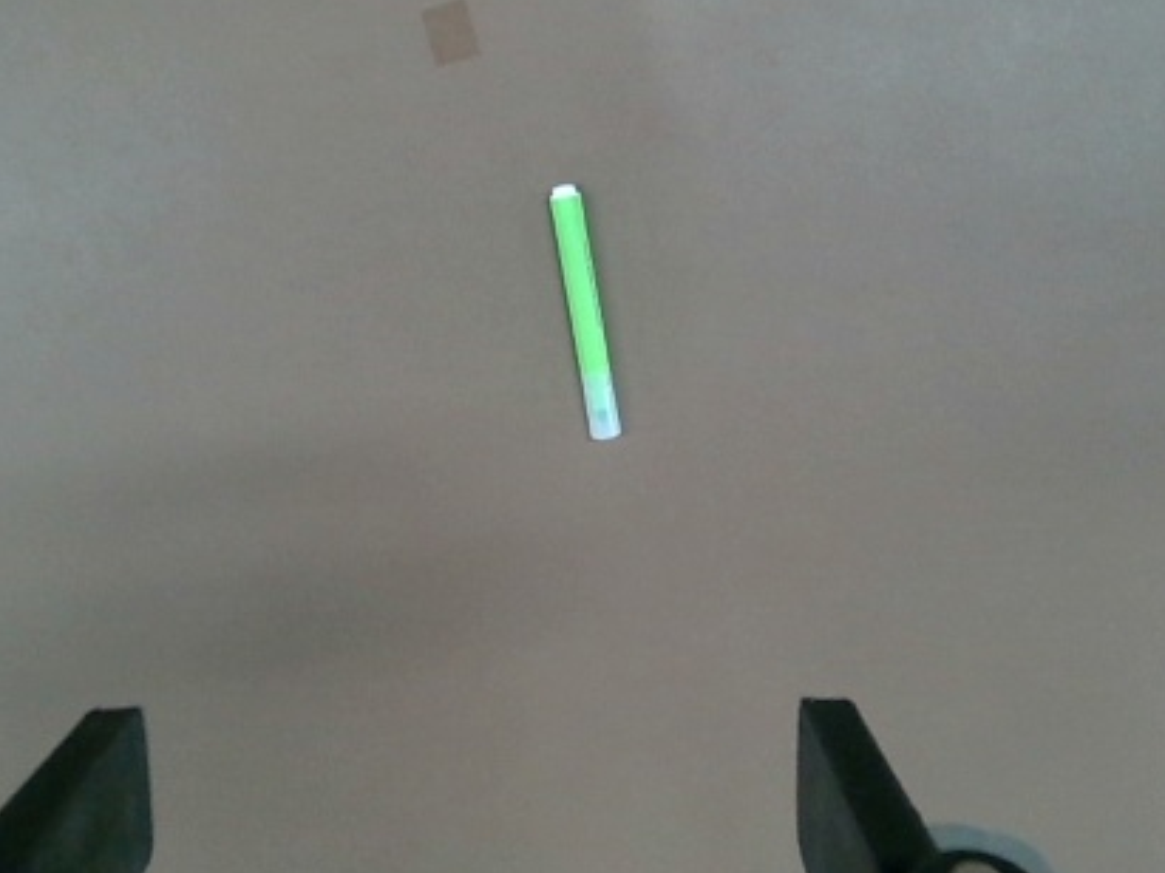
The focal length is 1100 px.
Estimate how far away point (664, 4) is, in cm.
55.8
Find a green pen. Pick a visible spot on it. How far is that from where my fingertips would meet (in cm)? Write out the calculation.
Where the fingertips would meet: at (478, 722), depth ≈ 16.4 cm
Green pen: at (568, 202), depth ≈ 56.1 cm
Forward = object depth - fingertip depth = 56.1 - 16.4 = 39.7 cm
Right of the fingertips ≈ 2.1 cm
Down from the fingertips ≈ -11.5 cm
Distance = √(forward² + right² + down²) = √(39.7² + 2.1² + (-11.5)²) = 41.4 cm
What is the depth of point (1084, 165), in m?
0.554
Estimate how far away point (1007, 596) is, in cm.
57.5
